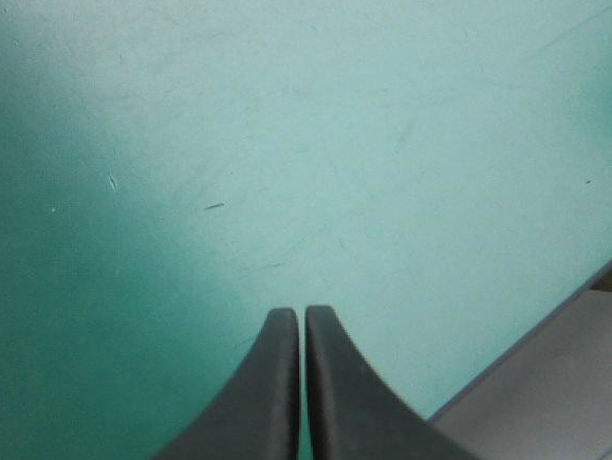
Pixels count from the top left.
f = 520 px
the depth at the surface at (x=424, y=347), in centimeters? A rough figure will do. Approximately 22 centimeters.
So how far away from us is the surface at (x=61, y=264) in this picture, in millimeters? Approximately 238 millimeters.
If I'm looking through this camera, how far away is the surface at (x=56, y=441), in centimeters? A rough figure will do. Approximately 22 centimeters.
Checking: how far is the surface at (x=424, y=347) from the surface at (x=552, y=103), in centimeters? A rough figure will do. Approximately 13 centimeters.
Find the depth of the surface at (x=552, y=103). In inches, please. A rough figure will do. Approximately 10 inches.
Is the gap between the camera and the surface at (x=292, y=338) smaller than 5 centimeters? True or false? False.
